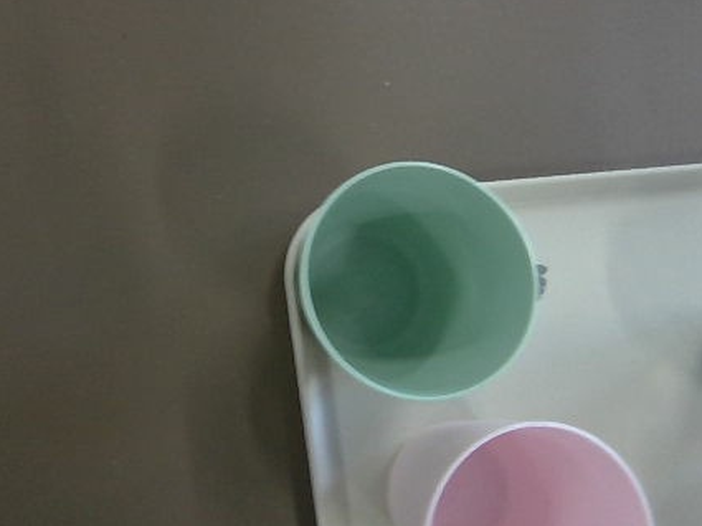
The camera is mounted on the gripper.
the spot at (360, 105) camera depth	335 mm.
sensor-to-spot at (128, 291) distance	308 mm.
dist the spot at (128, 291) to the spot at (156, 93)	84 mm.
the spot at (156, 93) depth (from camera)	316 mm.
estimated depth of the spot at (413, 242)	317 mm.
